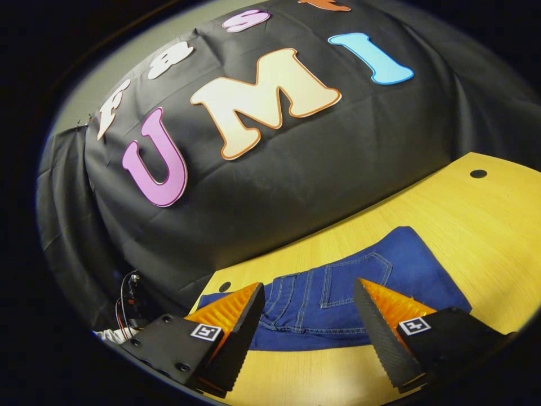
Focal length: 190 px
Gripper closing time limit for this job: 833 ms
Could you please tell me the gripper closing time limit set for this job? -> 833 ms
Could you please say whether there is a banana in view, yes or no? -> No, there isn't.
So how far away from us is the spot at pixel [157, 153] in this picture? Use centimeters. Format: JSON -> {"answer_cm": 47.2}
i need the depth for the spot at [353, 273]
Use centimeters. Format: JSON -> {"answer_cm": 27.6}
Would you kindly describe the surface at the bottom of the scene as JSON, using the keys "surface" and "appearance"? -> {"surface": "table", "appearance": "light wood"}
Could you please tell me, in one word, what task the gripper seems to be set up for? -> Folding
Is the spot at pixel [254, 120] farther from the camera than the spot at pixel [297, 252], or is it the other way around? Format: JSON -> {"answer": "spot at pixel [297, 252]"}
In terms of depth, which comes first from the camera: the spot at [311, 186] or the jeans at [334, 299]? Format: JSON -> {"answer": "jeans"}
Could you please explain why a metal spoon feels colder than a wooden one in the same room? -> Metal conducts heat away from your hand faster than wood does.
